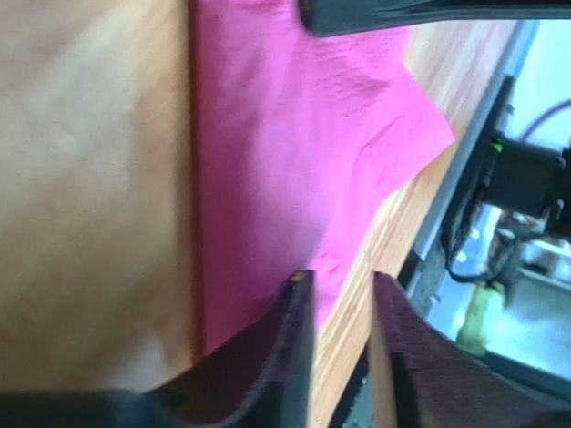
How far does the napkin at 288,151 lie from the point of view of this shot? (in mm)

128 mm.

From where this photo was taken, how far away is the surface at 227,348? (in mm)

The depth is 96 mm.

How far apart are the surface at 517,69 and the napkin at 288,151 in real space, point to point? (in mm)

Just about 542 mm.

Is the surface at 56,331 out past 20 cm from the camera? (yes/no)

No.

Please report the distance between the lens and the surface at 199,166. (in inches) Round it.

5 in.

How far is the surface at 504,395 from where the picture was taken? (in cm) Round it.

Its depth is about 7 cm.

